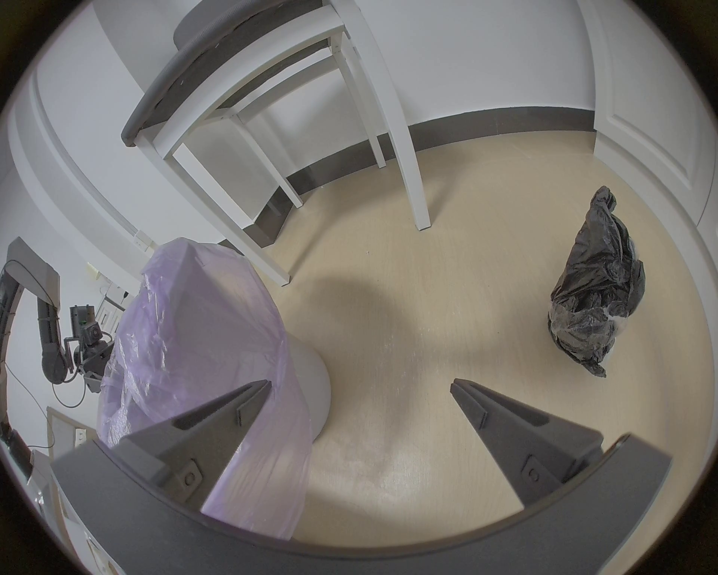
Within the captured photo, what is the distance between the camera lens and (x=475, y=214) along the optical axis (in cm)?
33.2

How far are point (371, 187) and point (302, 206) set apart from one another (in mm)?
277

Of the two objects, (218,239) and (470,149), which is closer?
(470,149)

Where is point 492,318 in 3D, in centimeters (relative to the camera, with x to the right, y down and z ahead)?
(18.2, 4.2, 23.0)

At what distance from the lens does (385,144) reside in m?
0.557

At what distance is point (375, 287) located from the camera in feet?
1.111

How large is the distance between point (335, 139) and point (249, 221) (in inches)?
15.59

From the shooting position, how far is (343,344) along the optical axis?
11.96 inches

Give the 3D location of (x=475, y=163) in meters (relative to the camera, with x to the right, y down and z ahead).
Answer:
(0.315, -0.337, 0.418)

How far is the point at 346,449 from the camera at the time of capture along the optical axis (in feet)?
0.705

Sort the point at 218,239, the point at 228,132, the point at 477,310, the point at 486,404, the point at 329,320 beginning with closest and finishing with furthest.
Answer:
the point at 486,404 < the point at 477,310 < the point at 329,320 < the point at 228,132 < the point at 218,239

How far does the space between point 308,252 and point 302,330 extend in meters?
0.216

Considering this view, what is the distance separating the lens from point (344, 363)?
0.937ft

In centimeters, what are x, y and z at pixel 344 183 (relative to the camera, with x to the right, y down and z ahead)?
(-5.1, -36.8, 63.1)

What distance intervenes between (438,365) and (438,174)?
0.469 metres

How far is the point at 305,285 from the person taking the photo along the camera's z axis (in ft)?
1.372

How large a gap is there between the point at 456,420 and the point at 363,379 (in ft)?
0.443

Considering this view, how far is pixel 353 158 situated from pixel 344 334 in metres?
0.611

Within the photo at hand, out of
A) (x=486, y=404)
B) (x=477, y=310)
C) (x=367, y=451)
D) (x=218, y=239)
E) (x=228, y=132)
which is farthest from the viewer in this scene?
(x=218, y=239)

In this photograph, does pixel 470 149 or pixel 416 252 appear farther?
pixel 470 149

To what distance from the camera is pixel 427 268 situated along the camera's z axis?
0.314m

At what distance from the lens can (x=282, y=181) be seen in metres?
0.580

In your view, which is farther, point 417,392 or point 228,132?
point 228,132
